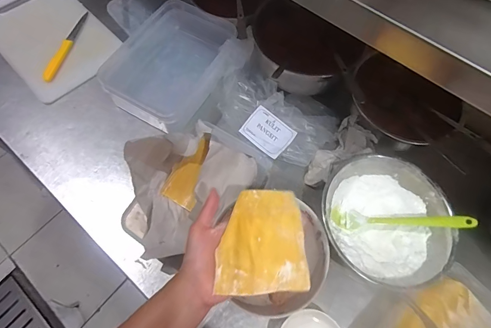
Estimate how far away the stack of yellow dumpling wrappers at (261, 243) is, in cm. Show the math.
Edges: (260, 190), (260, 295)
True size ≈ 12.7 cm
Size in pixels = 295 − 190 = 105 px
Focal length ≈ 330 px
Depth = focal length × true size ÷ size in pixels = 330 × 12.7 ÷ 105 = 39.9 cm
